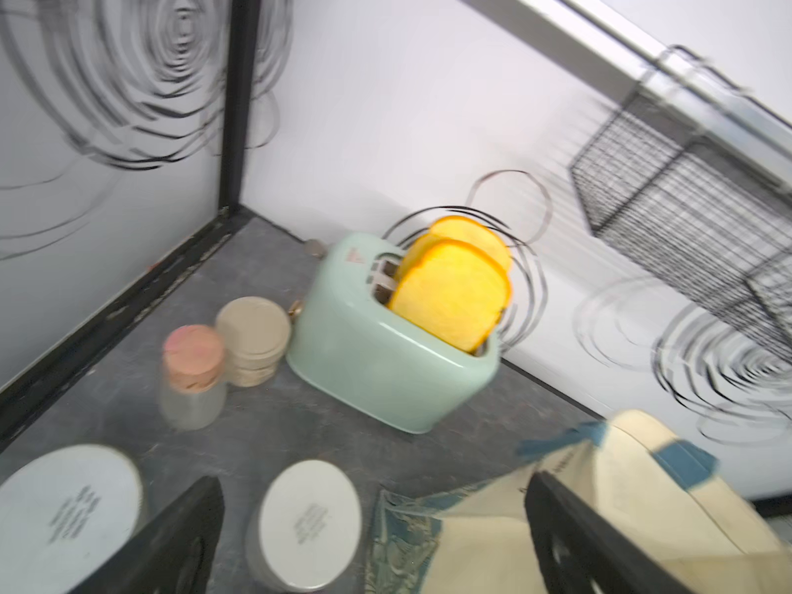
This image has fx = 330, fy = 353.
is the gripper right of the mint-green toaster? yes
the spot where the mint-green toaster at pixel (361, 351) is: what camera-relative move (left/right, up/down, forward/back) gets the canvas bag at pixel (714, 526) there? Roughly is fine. left: 331 mm, up: 146 mm and forward: 45 mm
